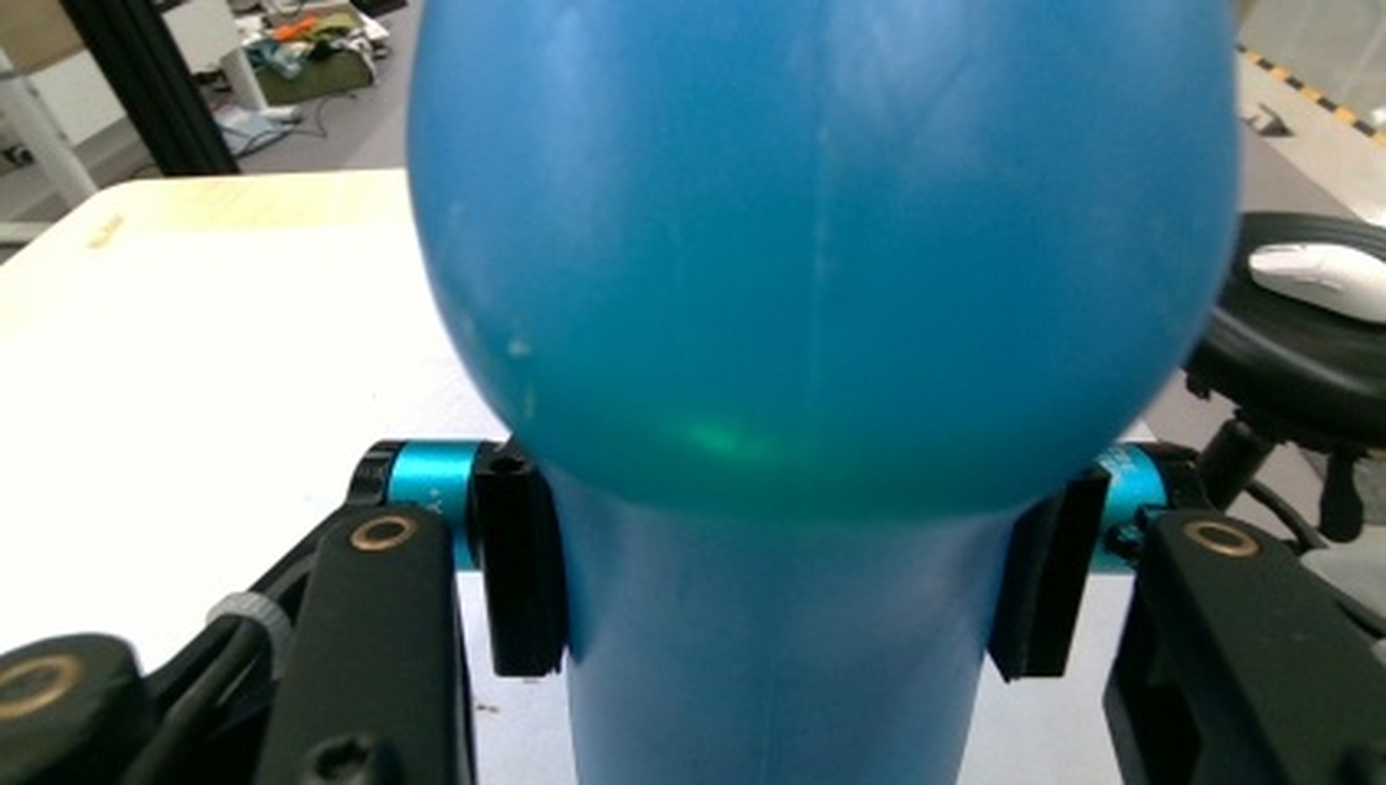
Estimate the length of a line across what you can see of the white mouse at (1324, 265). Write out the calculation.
Real span ≈ 5.0 cm
Edge pixels: (1313, 301), (1332, 245)
Apparent span = √((1332 - 1313)² + (301 - 245)²) = 59 px
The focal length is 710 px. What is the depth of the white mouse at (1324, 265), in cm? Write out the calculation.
Distance from the camera = focal length · real span / apparent span = 710 · 5.0 / 59 = 60.2 cm
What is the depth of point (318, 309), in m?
0.347
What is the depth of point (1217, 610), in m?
0.061
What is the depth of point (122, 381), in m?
0.311
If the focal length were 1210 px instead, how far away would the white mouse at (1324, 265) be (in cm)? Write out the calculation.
Distance from the camera = focal length · real span / apparent span = 1210 · 5.0 / 59 = 102.5 cm
